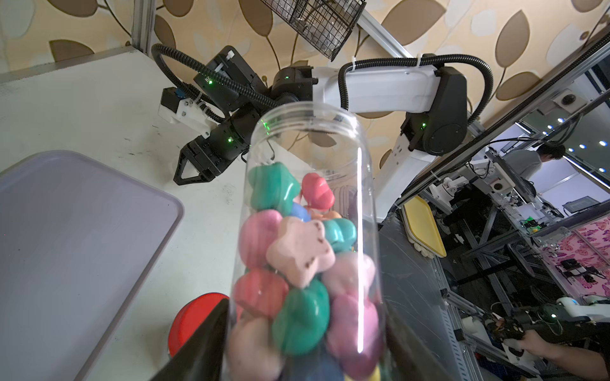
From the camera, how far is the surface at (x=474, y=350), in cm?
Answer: About 68.1 cm.
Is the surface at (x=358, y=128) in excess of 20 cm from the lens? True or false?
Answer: false
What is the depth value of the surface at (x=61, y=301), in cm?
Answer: Depth: 26.2 cm.
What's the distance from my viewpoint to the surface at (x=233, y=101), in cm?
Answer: Maybe 30.8 cm.
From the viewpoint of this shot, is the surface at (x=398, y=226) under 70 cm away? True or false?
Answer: false
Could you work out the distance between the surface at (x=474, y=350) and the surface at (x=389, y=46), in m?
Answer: It's about 0.906 m.
